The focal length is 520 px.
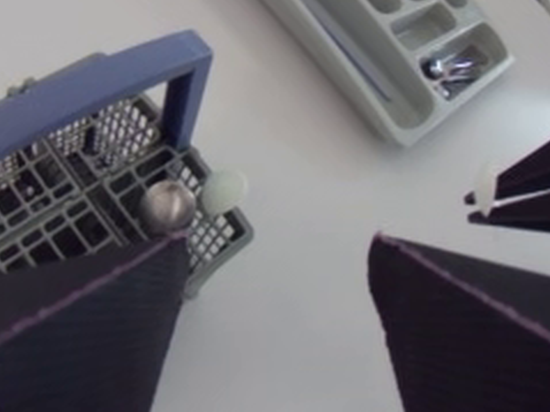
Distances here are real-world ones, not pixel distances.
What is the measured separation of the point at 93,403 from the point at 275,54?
479mm

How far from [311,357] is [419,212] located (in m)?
0.184

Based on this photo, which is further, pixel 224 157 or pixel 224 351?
pixel 224 157

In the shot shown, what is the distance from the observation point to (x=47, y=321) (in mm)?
54

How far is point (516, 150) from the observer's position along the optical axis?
0.585 metres

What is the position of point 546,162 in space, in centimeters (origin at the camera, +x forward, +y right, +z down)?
(24.2, 13.9, -1.8)

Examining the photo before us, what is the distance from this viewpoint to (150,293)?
86 millimetres

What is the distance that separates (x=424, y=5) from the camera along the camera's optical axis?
1.865 ft

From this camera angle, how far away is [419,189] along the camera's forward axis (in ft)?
1.653

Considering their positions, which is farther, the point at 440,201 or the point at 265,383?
the point at 440,201

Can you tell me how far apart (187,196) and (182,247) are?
6.07 inches

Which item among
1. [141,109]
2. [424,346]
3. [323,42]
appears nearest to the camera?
[424,346]

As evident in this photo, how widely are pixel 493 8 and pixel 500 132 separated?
0.260m

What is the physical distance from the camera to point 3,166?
25.4 centimetres

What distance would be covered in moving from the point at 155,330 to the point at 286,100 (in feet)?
1.380

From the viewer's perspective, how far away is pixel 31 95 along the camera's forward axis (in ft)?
0.547

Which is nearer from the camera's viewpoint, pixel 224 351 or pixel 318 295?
pixel 224 351

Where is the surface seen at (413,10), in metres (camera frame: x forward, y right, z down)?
(0.556, 0.161, -0.222)

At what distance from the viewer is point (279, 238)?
0.429m

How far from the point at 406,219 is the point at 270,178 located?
137 mm

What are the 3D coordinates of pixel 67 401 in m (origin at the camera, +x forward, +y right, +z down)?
(0.060, -0.026, 0.026)

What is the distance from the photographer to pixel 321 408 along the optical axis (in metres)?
0.381

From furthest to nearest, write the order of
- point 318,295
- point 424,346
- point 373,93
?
point 373,93, point 318,295, point 424,346
